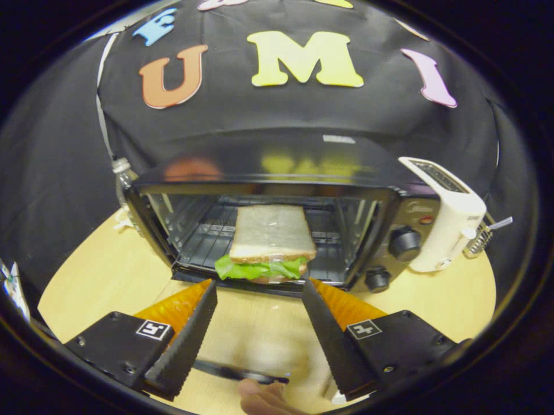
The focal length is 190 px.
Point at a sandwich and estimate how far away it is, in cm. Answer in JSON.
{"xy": [273, 246], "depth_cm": 24.1}
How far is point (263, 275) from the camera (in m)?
0.23
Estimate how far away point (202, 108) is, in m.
0.53
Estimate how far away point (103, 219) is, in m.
0.65
